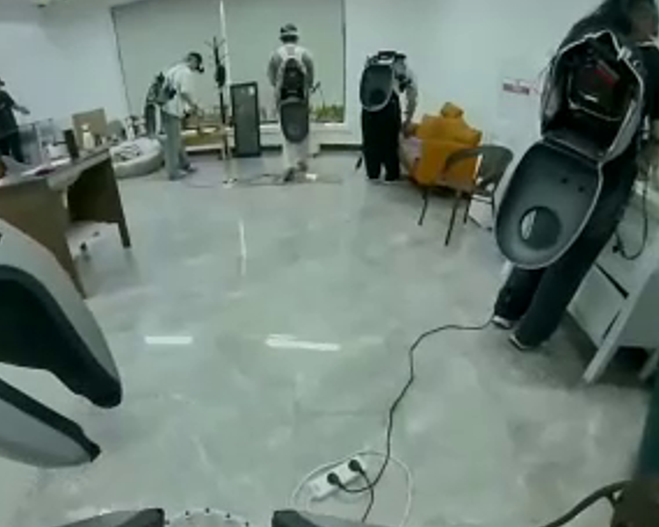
the surface at (193, 374) z distance from camera (feet)	4.3
which nearer the surface at (328, 240) vs the surface at (291, 465)	surface at (291, 465)
range to the surface at (321, 307) (feet)	6.0
the surface at (507, 330) distance from lens (feet)	5.9
